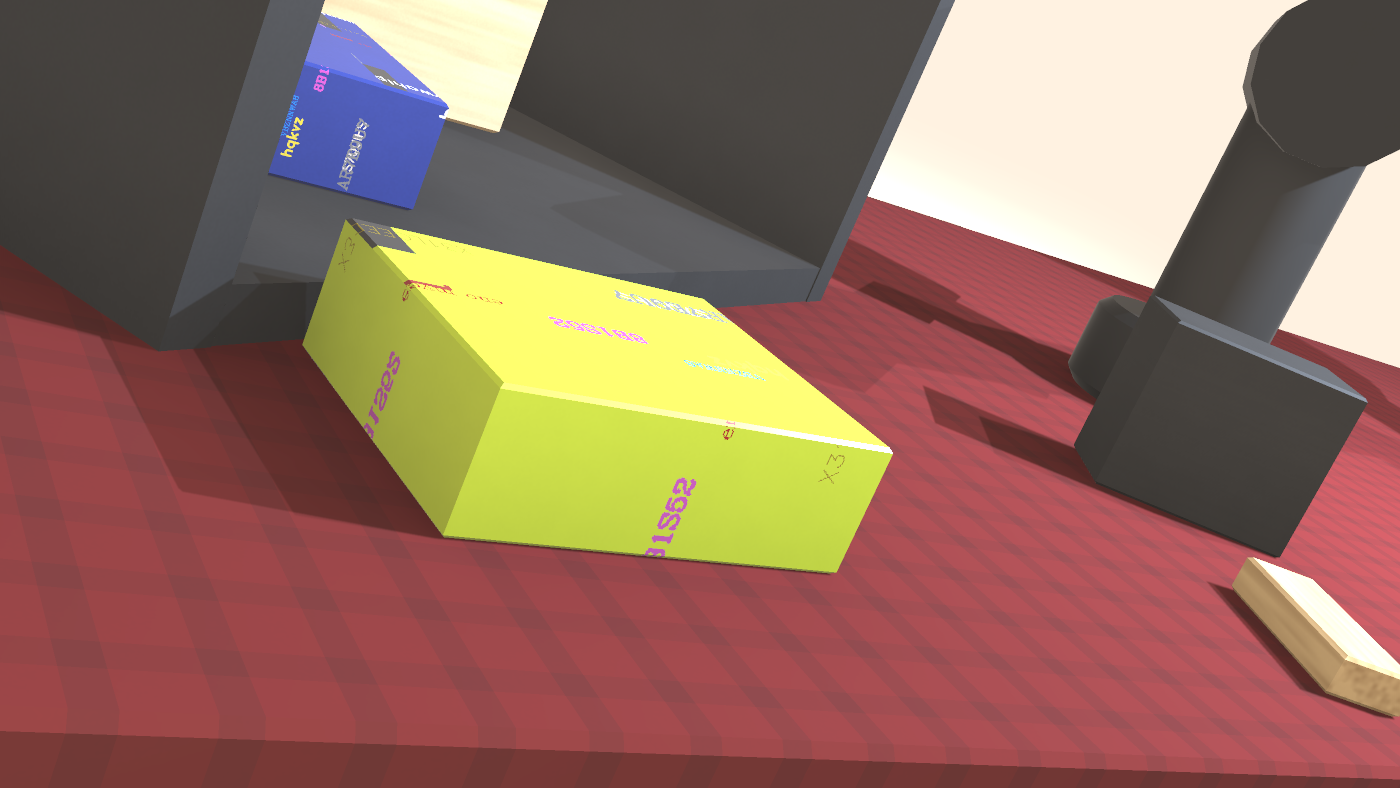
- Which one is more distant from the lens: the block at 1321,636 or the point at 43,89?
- That would be the block at 1321,636.
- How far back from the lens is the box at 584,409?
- Looks like 256 millimetres.
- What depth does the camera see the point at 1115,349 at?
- I'd say 580 millimetres.
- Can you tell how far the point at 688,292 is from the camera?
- The depth is 456 millimetres.
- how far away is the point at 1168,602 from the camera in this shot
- Estimated at 382 millimetres.
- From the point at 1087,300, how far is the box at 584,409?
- It's about 628 millimetres.
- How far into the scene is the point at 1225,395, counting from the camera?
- The point at 1225,395 sits about 454 millimetres away.
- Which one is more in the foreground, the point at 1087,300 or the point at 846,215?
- the point at 846,215
